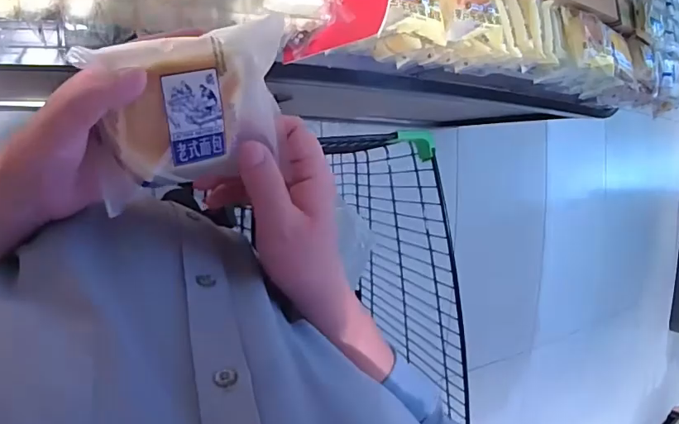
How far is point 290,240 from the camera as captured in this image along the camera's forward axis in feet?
1.059

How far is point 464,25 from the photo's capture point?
0.571 meters

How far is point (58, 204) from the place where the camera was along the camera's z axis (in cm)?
29.4

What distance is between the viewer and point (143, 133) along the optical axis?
0.918ft

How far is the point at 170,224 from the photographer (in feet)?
1.136

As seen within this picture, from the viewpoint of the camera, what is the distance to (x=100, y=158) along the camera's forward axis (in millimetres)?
293
